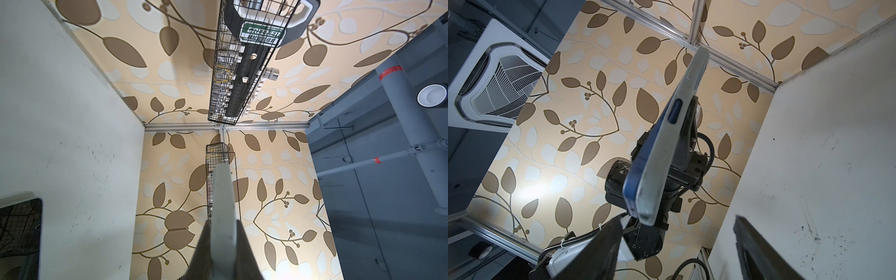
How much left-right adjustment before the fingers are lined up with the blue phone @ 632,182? Left 22 mm.
